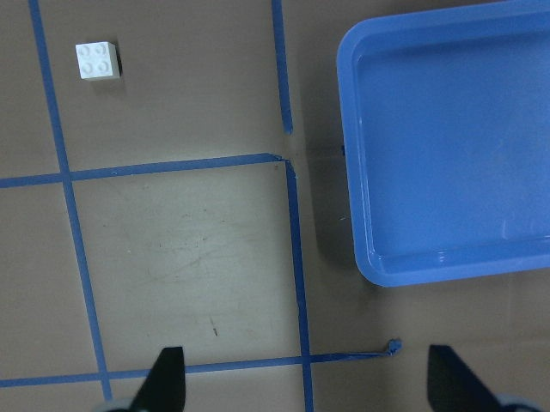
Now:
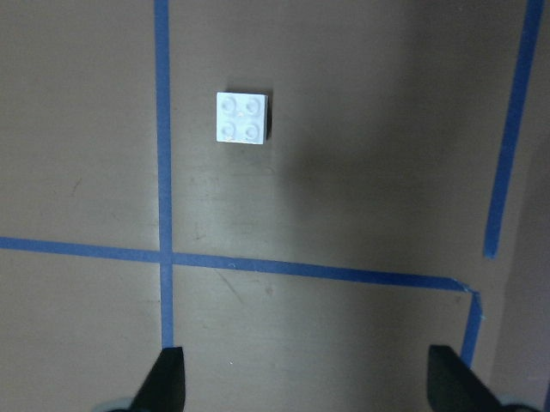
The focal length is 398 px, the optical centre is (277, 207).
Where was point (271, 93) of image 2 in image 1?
[117, 43]
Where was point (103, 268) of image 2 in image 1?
[20, 194]
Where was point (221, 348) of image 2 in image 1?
[119, 241]
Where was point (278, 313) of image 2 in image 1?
[156, 204]
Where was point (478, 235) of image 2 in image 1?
[276, 118]
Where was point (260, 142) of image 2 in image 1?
[111, 74]
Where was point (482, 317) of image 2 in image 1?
[295, 177]
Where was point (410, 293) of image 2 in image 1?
[243, 169]
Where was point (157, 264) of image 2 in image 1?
[60, 183]
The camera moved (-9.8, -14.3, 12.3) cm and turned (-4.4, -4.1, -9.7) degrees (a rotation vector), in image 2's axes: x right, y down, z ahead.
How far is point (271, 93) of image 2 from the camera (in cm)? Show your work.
In image 1: (117, 43)
Lens distortion: small
Corrected for the turn = (117, 43) rotated by (4.4, 4.1, 9.7) degrees = (176, -12)
Disparity in y = -12 - 93 = -105 px
Pixels from centre = -12 - 207 = -219 px
Depth = (focal length × move down - pixels from centre × move ahead) / disparity = (398 × (-14.3) - (-219) × 12.3) / (-105) = (-5691.4 - (-2693.7)) / (-105) = -2997.7 / (-105) = 28.5 cm
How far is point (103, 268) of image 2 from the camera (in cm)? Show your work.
In image 1: (20, 194)
Lens distortion: small
Corrected for the turn = (20, 194) rotated by (4.4, 4.1, 9.7) degrees = (64, 125)
Disparity in y = 125 - 268 = -143 px
Pixels from centre = 125 - 207 = -82 px
Depth = (focal length × move down - pixels from centre × move ahead) / disparity = (398 × (-14.3) - (-82) × 12.3) / (-143) = (-5691.4 - (-1008.6)) / (-143) = -4682.8 / (-143) = 32.7 cm
